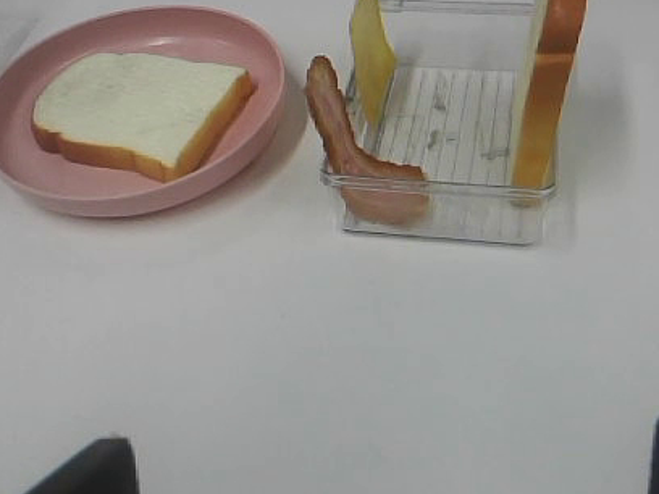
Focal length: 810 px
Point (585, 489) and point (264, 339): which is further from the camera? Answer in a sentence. Point (264, 339), it's more distant.
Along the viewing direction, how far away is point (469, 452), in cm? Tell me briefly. Maybe 38.4 centimetres.
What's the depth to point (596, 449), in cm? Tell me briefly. 37.8 centimetres, roughly.
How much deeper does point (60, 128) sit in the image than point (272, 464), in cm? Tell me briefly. 15.1 centimetres.
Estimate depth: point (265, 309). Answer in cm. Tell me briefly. 45.8 centimetres or so.
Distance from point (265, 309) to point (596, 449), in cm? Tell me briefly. Best guess: 19.2 centimetres.
